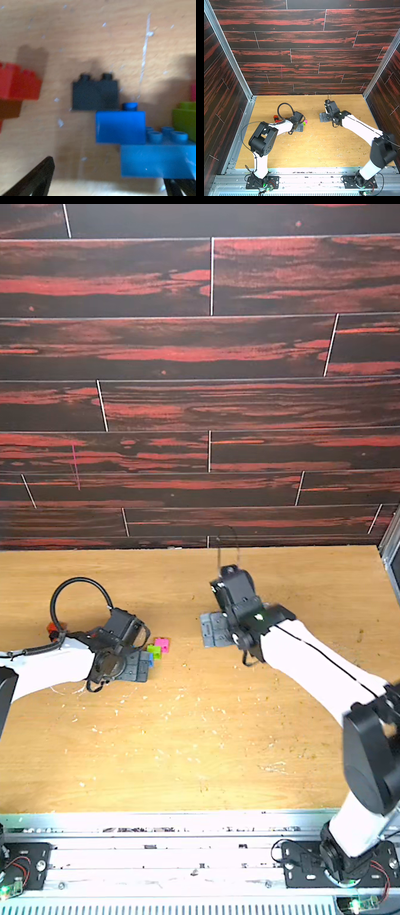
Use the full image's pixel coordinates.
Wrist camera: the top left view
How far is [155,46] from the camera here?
0.096 m

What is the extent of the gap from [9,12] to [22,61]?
4.7cm

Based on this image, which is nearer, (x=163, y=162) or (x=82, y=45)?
(x=163, y=162)

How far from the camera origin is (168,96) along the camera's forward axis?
0.093m

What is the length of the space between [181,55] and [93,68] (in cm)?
7.8

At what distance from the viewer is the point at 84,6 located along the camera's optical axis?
104 mm

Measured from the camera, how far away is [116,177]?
0.097m

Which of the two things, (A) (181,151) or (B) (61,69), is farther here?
(B) (61,69)

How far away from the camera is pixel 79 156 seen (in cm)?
10.1

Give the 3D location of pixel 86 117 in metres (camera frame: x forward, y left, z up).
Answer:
(0.101, 0.010, -0.017)

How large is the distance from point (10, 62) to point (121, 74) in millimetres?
108

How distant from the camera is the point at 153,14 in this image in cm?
9.6

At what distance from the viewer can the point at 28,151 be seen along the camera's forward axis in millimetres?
107

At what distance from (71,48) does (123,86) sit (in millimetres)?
59

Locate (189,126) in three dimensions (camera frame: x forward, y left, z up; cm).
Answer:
(7.1, -6.2, -1.9)

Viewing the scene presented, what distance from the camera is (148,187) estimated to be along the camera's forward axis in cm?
9.3

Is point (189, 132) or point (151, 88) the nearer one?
point (189, 132)

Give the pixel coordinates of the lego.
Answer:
[120, 127]
